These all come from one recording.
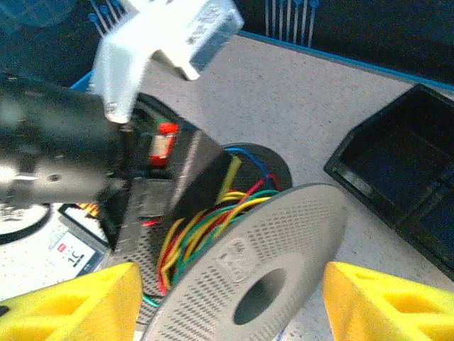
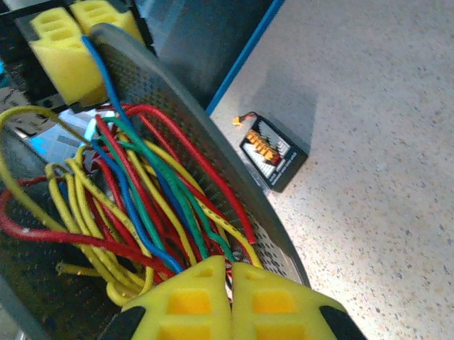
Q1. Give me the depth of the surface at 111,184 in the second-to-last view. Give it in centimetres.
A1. 13.2

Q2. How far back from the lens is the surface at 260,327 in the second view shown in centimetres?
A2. 5.8

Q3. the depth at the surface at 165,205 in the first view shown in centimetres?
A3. 12.8

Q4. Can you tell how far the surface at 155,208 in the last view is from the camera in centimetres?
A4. 13.7

